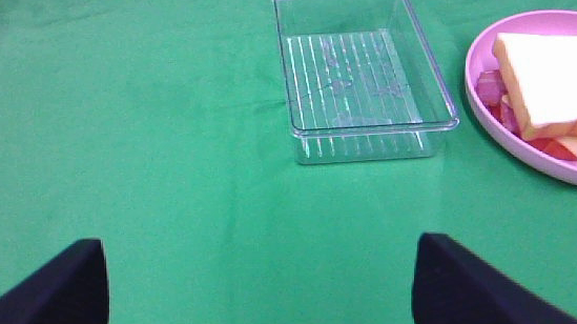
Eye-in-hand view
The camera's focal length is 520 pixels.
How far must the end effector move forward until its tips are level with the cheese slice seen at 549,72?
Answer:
Something like 13.1in.
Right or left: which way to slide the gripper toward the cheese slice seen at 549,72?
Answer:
Right.
